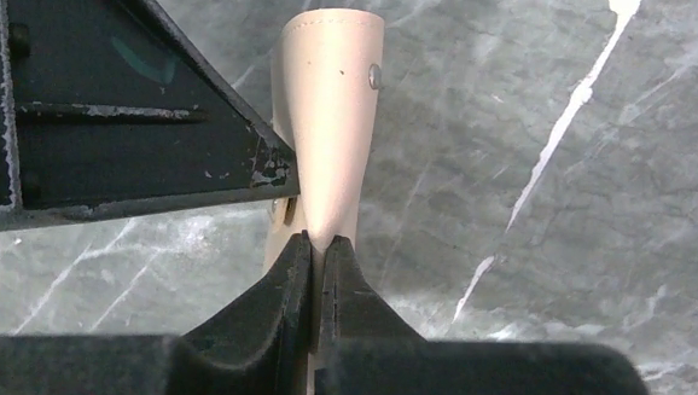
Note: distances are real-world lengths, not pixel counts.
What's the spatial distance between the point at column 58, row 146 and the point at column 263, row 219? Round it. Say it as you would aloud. four inches
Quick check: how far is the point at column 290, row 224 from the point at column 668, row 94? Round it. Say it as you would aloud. five inches
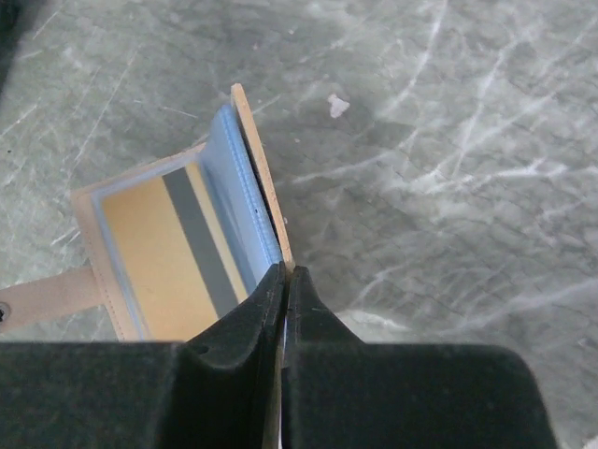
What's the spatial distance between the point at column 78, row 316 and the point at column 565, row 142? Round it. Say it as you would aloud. eleven inches
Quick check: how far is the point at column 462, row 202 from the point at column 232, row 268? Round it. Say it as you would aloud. five inches
